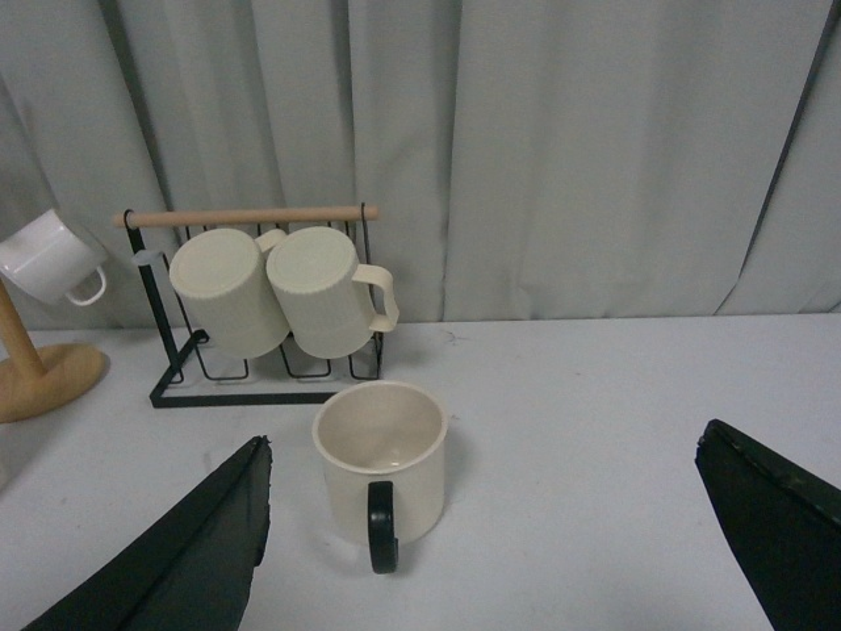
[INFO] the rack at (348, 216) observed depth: 48 cm
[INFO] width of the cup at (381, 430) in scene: 8 cm
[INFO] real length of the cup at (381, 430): 12 cm
